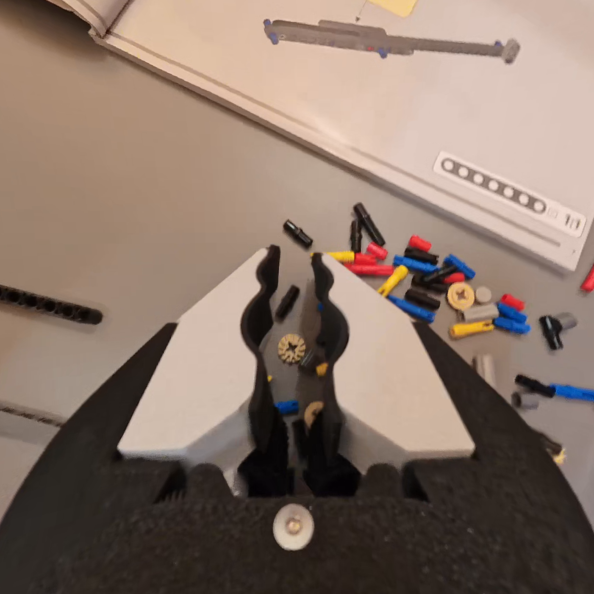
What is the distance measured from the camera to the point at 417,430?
0.067 metres

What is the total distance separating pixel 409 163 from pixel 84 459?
174mm

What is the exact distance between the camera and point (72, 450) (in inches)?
2.54

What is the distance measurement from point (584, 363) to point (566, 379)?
0.040 feet

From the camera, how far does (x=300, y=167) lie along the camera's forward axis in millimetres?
173

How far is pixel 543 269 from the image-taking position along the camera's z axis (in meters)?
0.168

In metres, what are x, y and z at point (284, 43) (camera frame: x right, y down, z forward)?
(-0.006, -0.135, 0.178)

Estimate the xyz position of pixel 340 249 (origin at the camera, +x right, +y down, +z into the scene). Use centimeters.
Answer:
(2.2, -2.3, 16.7)

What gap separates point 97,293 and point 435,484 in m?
0.159

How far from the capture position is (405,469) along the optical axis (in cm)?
6.3

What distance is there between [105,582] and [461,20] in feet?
0.853

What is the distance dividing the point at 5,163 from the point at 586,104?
300mm

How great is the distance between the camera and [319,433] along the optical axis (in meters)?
0.151

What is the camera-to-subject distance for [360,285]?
11.1 cm

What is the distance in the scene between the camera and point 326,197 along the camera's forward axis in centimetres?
17.1

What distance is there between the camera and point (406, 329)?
0.303 feet

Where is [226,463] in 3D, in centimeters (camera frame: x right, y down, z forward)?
(-1.4, 3.4, 7.1)
